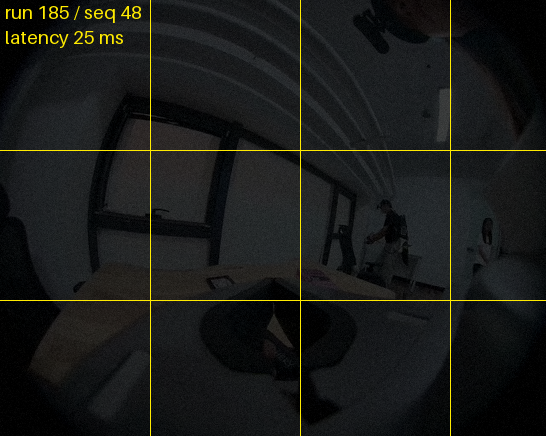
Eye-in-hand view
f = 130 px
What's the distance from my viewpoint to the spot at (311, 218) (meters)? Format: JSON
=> {"value_m": 1.73}
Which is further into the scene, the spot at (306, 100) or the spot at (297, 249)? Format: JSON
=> {"value": "spot at (297, 249)"}
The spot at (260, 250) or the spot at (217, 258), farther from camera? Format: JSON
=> {"value": "spot at (260, 250)"}
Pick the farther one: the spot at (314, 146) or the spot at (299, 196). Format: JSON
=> {"value": "spot at (299, 196)"}
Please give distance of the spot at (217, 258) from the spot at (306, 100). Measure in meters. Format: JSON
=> {"value_m": 1.47}
